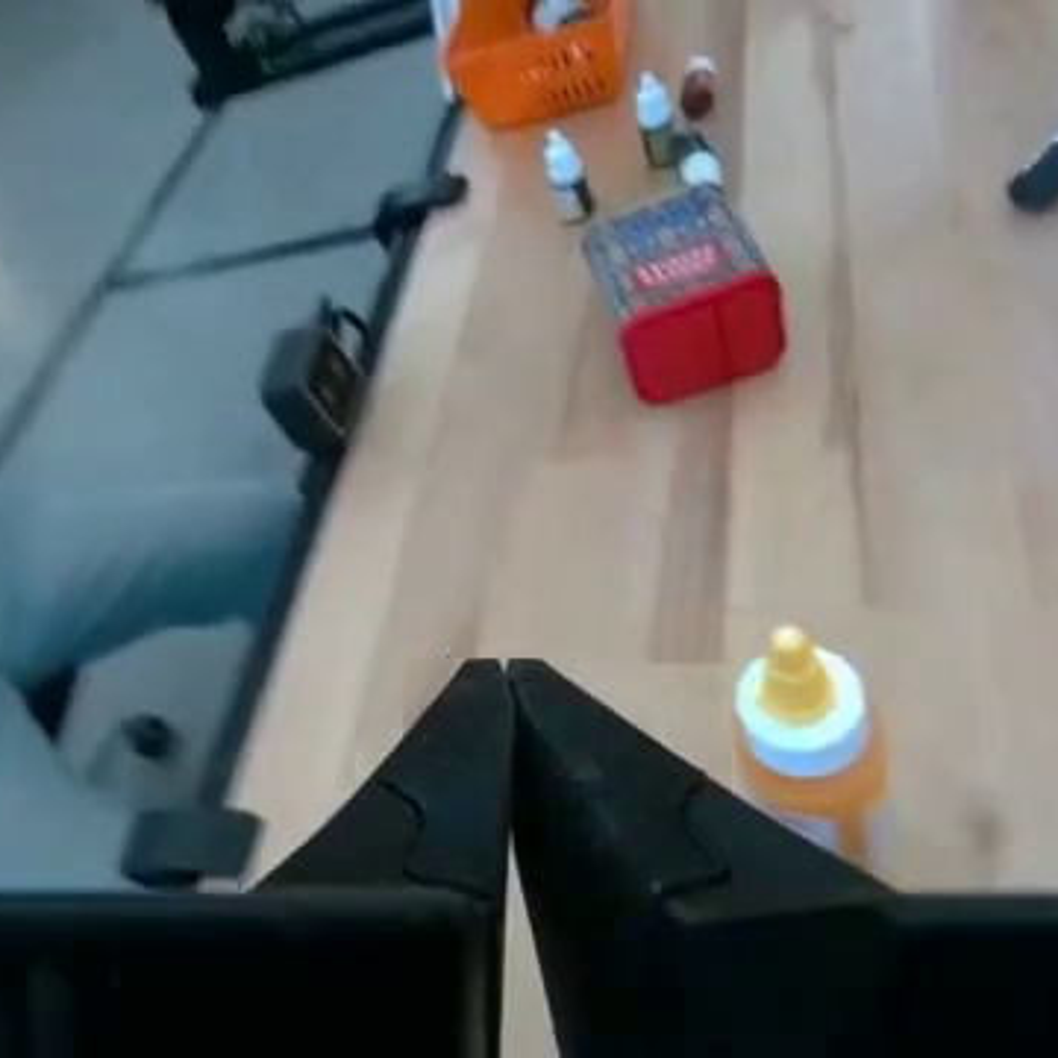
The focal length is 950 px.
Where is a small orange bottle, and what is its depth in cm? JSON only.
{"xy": [809, 739], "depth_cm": 20.7}
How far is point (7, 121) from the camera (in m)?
3.94
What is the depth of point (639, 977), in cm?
6.2
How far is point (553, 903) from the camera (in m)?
0.08
